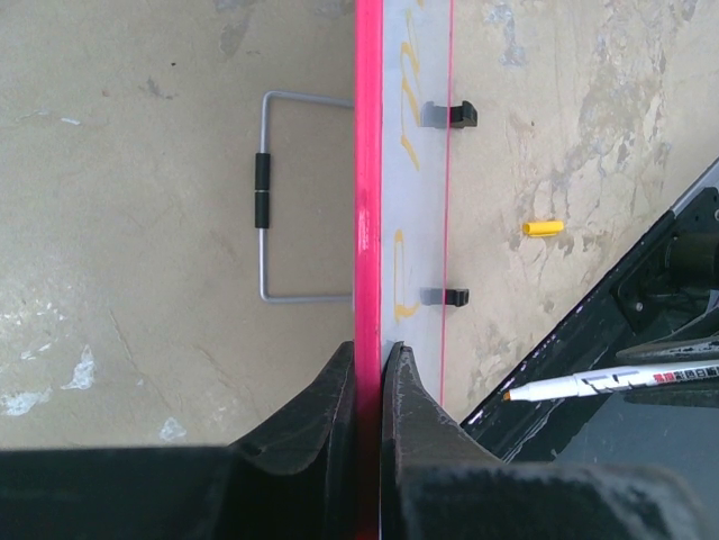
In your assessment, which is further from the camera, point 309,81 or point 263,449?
point 309,81

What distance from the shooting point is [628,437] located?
1.745ft

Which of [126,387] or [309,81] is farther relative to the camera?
[309,81]

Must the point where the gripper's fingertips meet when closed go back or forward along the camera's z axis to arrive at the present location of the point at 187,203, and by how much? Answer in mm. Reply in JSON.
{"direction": "forward", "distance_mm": 191}

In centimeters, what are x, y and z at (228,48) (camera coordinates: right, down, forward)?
(-8.9, -15.1, 33.9)

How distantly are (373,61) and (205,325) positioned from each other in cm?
28.8

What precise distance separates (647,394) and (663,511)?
0.20 m

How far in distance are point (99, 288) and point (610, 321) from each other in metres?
0.48

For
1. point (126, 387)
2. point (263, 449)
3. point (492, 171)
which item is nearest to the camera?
point (263, 449)

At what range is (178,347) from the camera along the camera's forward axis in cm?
34.7

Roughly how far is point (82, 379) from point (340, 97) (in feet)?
0.87

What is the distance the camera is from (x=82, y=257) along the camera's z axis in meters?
0.32

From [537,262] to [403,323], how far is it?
1.140ft

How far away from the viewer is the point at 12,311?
1.017 feet

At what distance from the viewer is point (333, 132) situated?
37.2 centimetres

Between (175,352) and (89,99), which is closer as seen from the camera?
(89,99)

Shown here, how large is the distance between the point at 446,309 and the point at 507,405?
0.407 ft

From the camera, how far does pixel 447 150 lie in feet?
1.26

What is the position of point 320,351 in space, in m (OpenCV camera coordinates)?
(-0.030, 0.065, 0.387)

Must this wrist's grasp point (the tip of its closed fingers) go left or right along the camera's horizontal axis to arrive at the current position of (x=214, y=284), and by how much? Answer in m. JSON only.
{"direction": "left", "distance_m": 0.107}

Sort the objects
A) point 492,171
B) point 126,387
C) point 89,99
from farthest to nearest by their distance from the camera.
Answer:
1. point 492,171
2. point 126,387
3. point 89,99

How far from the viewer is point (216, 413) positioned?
361 mm

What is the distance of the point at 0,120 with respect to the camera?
298 millimetres

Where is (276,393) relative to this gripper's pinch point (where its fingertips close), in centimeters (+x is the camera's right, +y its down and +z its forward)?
(-6.7, 6.9, 22.8)

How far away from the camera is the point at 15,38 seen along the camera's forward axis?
29.7 centimetres

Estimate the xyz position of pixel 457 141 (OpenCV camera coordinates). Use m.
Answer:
(0.086, -0.111, 0.413)

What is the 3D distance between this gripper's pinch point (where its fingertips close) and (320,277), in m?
0.23
